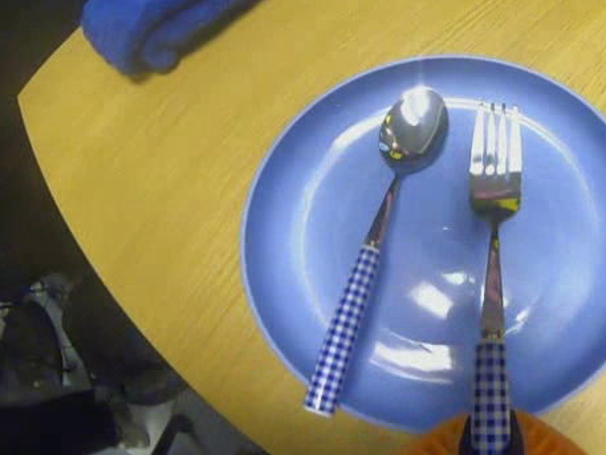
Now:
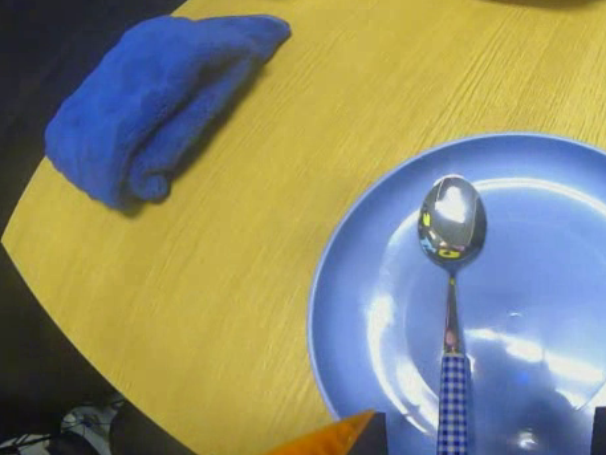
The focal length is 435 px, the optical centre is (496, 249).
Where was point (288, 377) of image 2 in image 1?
[221, 244]
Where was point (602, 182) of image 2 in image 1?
[572, 126]
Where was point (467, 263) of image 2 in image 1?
[416, 170]
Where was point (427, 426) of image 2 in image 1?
[324, 312]
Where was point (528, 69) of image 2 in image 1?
[542, 13]
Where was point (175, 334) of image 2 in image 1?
[138, 196]
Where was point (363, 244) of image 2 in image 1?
[325, 130]
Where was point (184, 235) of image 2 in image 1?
[175, 108]
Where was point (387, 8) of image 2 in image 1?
out of view
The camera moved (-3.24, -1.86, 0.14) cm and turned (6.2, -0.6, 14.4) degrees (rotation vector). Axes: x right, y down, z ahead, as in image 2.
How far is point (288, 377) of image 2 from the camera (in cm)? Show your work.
In image 1: (221, 244)
Lens distortion: too large to triangulate
Estimated depth ~ 20.7 cm
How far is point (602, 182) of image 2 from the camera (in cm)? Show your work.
In image 1: (572, 126)
Lens distortion: too large to triangulate
Estimated depth ~ 23.0 cm
